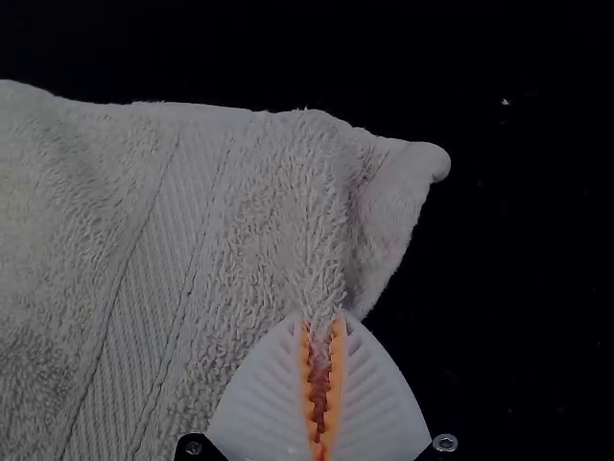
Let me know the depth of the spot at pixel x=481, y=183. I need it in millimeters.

137 mm

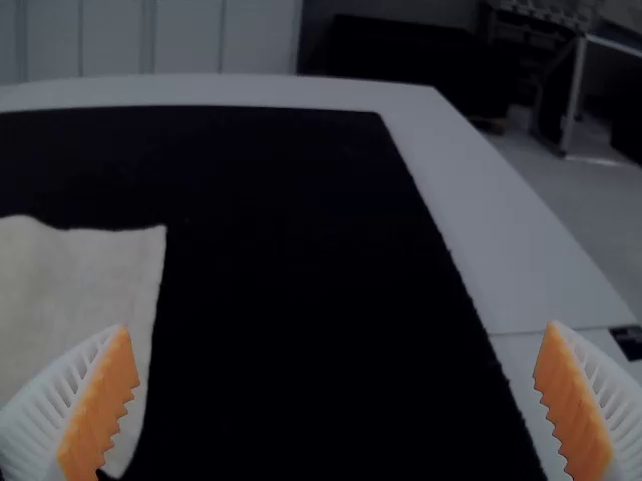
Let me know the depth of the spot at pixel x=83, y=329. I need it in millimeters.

366 mm

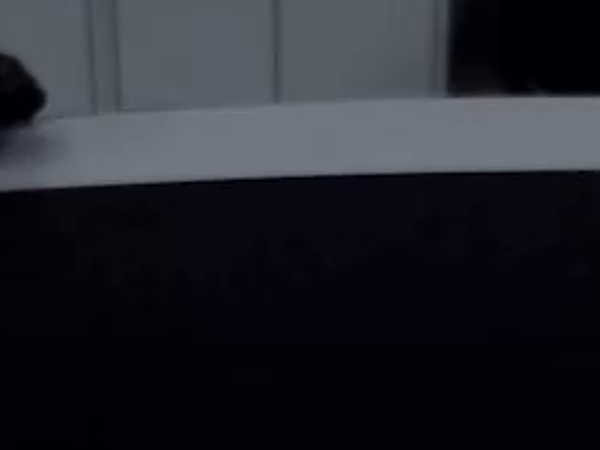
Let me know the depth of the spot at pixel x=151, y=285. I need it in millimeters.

707 mm

